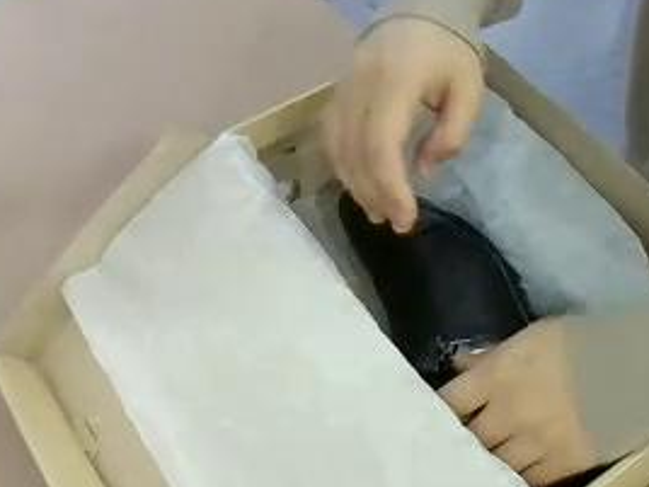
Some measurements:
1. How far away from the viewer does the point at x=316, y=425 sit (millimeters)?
475 millimeters
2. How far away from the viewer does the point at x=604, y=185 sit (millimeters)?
574 millimeters
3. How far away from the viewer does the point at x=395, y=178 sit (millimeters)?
503 millimeters
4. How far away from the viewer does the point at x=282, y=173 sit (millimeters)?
626 millimeters
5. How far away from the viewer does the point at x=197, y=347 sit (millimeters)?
532 millimeters
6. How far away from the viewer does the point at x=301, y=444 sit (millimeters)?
477 millimeters
